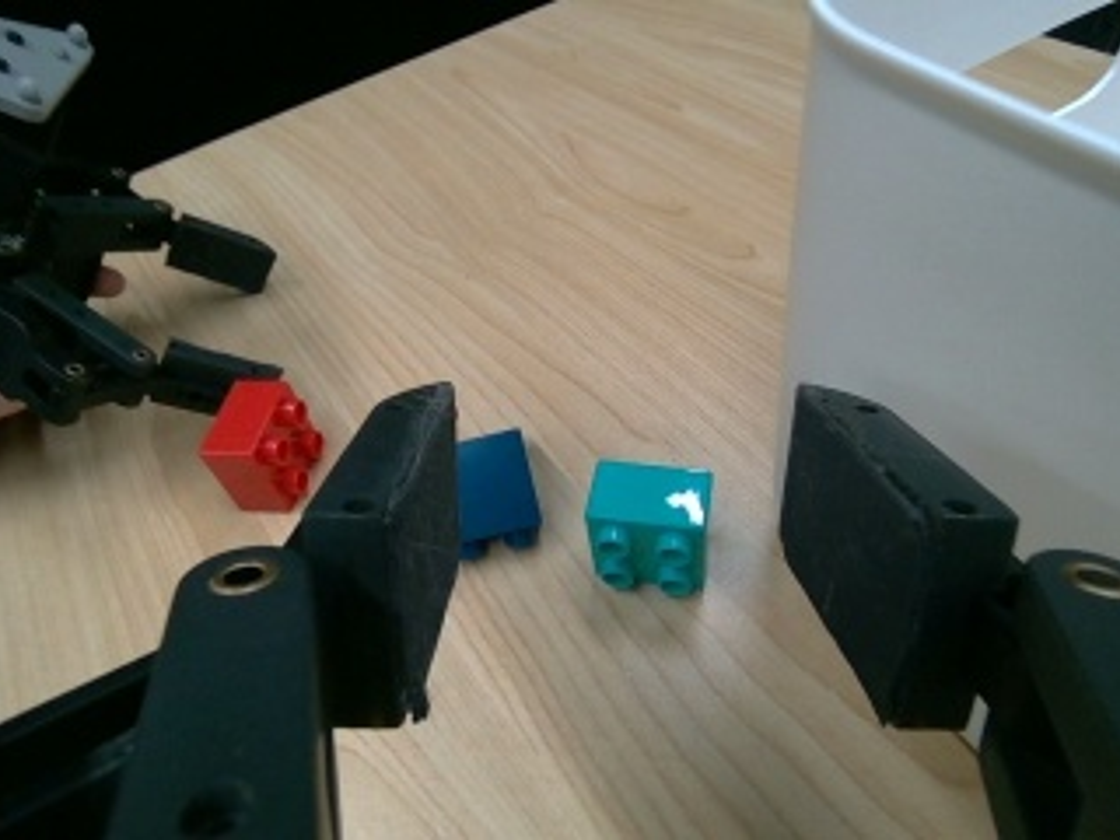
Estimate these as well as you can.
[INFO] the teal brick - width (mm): 30
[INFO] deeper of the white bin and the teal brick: teal brick
